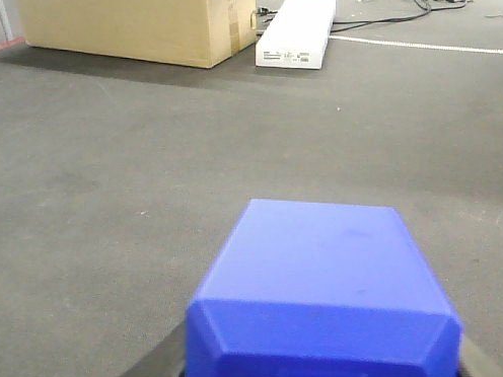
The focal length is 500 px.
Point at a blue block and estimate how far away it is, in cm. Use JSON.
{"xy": [320, 315], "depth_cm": 8.8}
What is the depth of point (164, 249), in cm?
53.0
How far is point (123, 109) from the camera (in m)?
0.854
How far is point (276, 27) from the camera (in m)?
1.173
